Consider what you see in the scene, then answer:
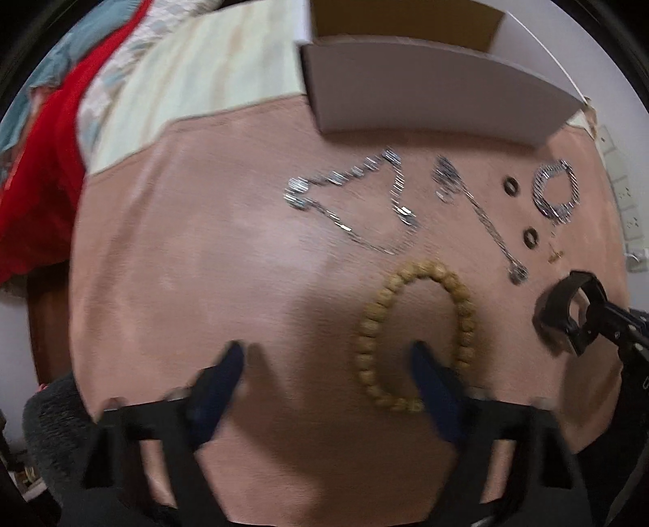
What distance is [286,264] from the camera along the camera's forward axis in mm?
133

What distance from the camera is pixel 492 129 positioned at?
122mm

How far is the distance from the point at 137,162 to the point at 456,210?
0.24 metres

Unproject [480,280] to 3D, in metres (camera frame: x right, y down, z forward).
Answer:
(0.089, 0.003, 0.125)

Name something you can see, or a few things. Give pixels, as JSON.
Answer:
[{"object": "wooden bead bracelet", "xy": [418, 324]}]

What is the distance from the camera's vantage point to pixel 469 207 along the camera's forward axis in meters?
0.13

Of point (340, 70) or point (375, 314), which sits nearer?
point (340, 70)

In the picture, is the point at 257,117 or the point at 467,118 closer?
the point at 467,118

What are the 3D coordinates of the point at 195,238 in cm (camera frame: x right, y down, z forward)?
(-8.1, -2.3, 13.8)

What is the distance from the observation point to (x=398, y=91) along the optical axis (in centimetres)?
10.0

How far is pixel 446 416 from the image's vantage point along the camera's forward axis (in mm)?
69

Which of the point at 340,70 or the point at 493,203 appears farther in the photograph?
the point at 493,203

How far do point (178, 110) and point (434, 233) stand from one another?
0.22m

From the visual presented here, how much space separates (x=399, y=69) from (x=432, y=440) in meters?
0.20

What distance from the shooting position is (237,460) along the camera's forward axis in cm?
12.4

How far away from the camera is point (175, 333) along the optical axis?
5.28 inches

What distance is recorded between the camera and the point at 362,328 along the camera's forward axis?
12.7 centimetres

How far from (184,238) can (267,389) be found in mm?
105
